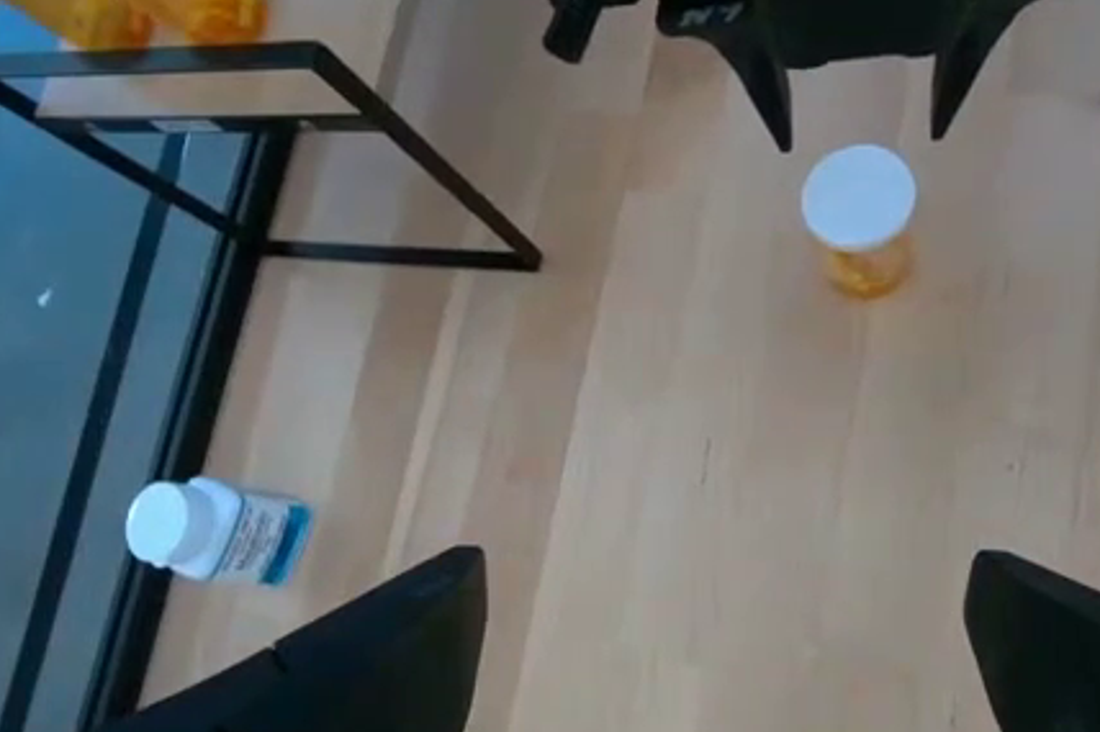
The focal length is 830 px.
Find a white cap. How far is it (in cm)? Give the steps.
Position in the image: (862, 181)
Endpoints: (803, 197), (916, 197)
Apparent size = 916 − 803 = 113 px
Real size ≈ 4.5 cm
Depth = focal length × real size / apparent size = 830 × 4.5 / 113 = 33.1 cm
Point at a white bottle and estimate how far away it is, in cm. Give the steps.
Position in the image: (217, 532)
Endpoints: (129, 510), (298, 553)
Apparent size = √((298 − 129)² + (553 − 510)²) = 174 px
Real size ≈ 8.7 cm
Depth = focal length × real size / apparent size = 830 × 8.7 / 174 = 41.5 cm
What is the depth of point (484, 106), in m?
0.495
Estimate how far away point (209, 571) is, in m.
0.421
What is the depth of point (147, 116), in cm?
36.3
